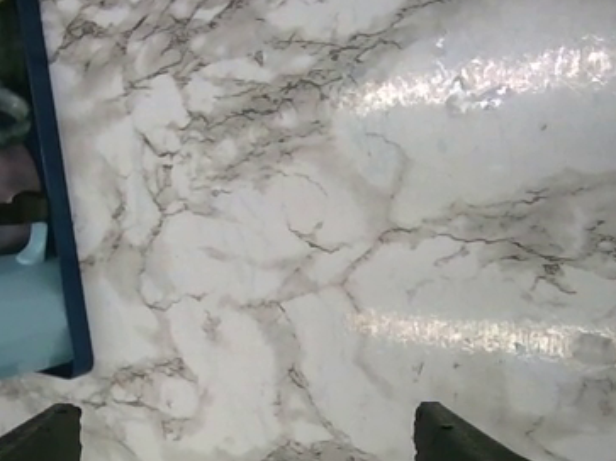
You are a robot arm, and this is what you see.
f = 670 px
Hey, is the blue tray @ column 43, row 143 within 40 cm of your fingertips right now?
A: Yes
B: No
A
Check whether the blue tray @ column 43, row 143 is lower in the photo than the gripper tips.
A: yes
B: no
B
